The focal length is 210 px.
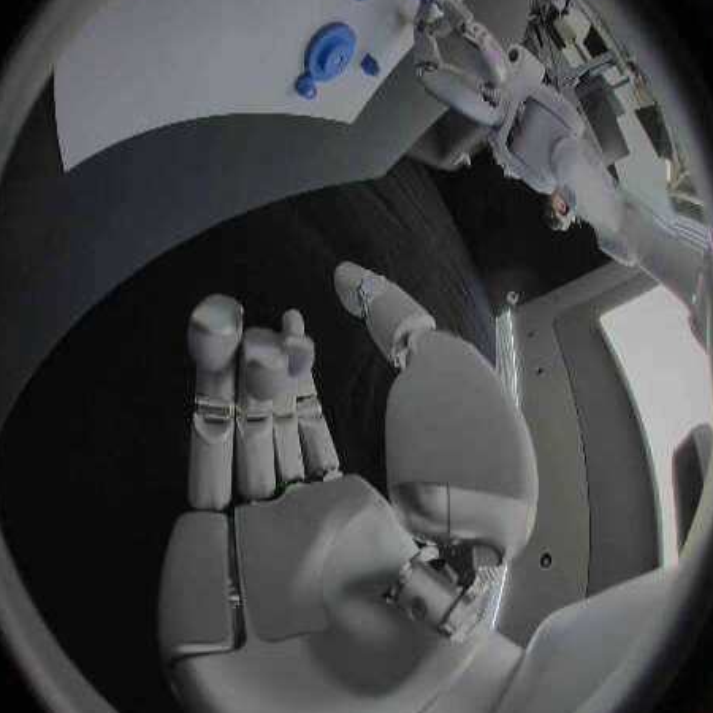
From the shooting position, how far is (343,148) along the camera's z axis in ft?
1.15

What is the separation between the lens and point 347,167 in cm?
45.1

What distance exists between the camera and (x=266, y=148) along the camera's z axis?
212mm

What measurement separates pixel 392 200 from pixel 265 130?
150.9 cm

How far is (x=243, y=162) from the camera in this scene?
200 mm

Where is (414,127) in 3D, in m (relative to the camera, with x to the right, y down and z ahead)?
(0.178, -0.533, 0.476)

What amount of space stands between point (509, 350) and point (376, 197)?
2794mm

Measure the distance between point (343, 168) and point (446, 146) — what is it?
1204 millimetres

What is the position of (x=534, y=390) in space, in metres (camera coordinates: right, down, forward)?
(2.321, 0.356, 2.221)

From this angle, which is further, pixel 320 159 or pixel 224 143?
pixel 320 159

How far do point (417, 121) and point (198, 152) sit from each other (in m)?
0.58

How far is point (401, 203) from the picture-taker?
156.1cm

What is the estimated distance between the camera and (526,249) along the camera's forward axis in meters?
2.59

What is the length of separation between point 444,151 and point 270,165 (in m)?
1.46

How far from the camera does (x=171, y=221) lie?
17.3 cm

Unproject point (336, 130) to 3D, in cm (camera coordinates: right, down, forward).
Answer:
(-2.9, -30.7, 28.4)

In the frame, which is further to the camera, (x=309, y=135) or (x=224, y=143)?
(x=309, y=135)

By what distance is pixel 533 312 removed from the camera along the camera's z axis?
269.8cm

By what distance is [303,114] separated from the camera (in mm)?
202

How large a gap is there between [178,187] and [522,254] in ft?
12.94
